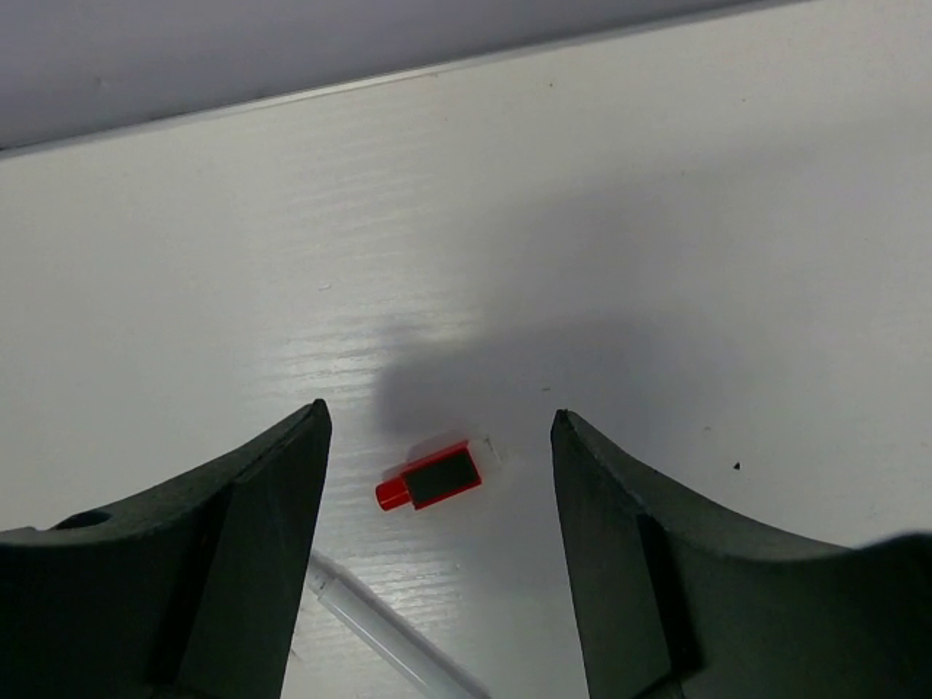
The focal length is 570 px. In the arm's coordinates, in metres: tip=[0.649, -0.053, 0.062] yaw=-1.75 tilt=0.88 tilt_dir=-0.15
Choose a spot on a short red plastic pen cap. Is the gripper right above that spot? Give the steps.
Short red plastic pen cap: pixel (431, 478)
Spot straight below the gripper: (451, 406)
Offset right in the image ~ -0.005 m
Offset up in the image ~ -0.022 m
Image right, in the arm's axes = (cos(yaw), sin(yaw)) = (cos(-1.75), sin(-1.75)) = (-0.178, -0.984)
Image up, in the arm's axes = (-sin(yaw), cos(yaw)) = (0.984, -0.178)
Move = offset right * image right + offset up * image up = -0.005 * (-0.178, -0.984) + (-0.022) * (0.984, -0.178) = (-0.021, 0.009) m
New position = tip + move = (0.649, -0.053) + (-0.021, 0.009) = (0.628, -0.044) m
Length of the move = sqrt((-0.021)**2 + 0.009**2) = 0.023 m
Lined up (within 0.02 m)? 0.023 >= 0.02, so no
